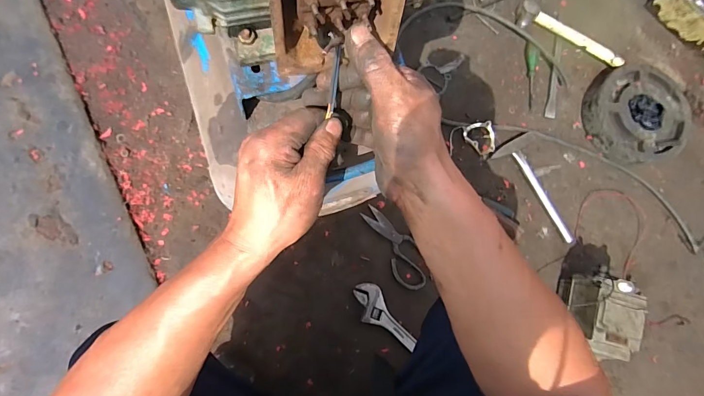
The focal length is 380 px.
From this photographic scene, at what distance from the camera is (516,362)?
0.292 m

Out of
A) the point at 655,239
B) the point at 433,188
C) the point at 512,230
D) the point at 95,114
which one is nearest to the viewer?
the point at 433,188

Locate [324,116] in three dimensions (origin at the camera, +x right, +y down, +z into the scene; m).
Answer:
(-0.021, -0.062, 0.291)

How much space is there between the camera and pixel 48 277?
0.600m

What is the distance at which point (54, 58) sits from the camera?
65.1 centimetres

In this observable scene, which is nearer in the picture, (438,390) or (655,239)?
(438,390)

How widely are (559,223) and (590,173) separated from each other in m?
0.153

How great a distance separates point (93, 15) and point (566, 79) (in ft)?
3.245

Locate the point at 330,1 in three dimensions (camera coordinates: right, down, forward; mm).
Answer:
(-14, -130, 253)

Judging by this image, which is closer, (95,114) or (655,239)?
(95,114)

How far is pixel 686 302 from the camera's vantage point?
856 millimetres

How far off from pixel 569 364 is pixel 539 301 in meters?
0.053

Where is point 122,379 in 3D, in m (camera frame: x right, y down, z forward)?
(-0.162, 0.128, 0.263)

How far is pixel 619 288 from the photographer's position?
0.698 metres

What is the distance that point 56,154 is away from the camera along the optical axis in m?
0.628

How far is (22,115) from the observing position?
62.1cm

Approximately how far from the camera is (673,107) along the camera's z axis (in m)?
0.854

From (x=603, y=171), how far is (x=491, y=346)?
755 millimetres

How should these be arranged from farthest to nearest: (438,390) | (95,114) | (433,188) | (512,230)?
(512,230) → (95,114) → (438,390) → (433,188)

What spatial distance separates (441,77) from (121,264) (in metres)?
0.719

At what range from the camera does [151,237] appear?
65.6 centimetres

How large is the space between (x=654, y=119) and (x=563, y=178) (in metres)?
0.222
